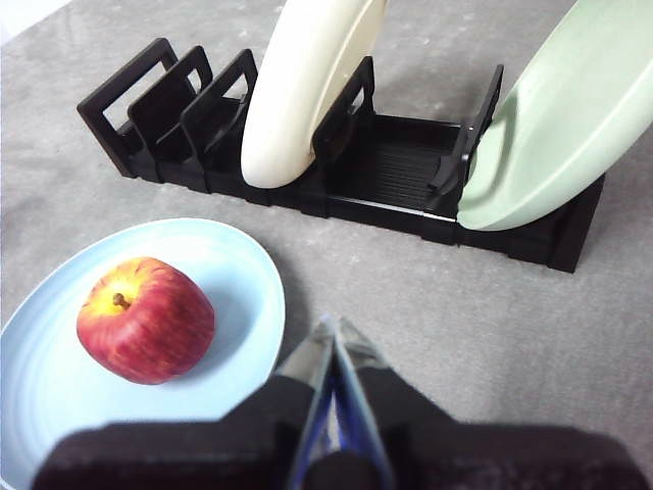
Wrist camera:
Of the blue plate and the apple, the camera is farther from the blue plate.
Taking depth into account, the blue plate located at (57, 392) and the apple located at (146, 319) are 12 cm apart.
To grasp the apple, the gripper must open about 7 cm.
